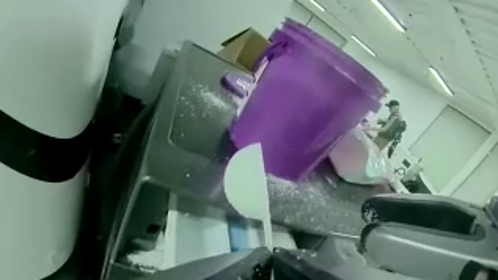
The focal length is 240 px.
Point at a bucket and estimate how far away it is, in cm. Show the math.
Position in the image: (302, 118)
Endpoints: (256, 82), (347, 133)
Size in the image = √((347 − 256)² + (133 − 82)²) = 104 px
Physical size ≈ 12.1 cm
Depth = focal length × physical size / size in the image = 240 × 12.1 / 104 = 27.9 cm
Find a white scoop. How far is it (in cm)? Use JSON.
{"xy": [247, 183], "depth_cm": 14.0}
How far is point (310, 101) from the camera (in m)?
0.246
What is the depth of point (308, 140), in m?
0.268
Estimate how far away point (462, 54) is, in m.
2.987
